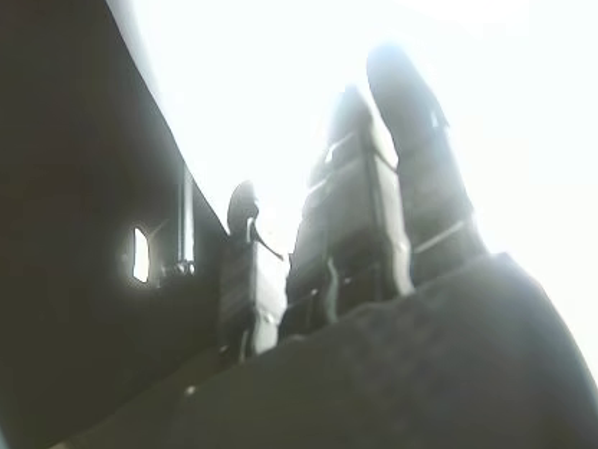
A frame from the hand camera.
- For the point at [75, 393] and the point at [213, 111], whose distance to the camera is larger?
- The point at [75, 393] is deeper.
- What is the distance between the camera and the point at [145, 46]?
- 24.7 inches from the camera.
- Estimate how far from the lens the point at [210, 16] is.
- Looks like 21.1 inches.
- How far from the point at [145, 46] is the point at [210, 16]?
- Close to 5.4 inches.
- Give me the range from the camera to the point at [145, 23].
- It's about 23.8 inches away.
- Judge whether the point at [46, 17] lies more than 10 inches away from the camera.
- Yes
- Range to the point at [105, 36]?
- Maybe 28.2 inches.
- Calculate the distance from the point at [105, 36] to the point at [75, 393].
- ~29.9 inches
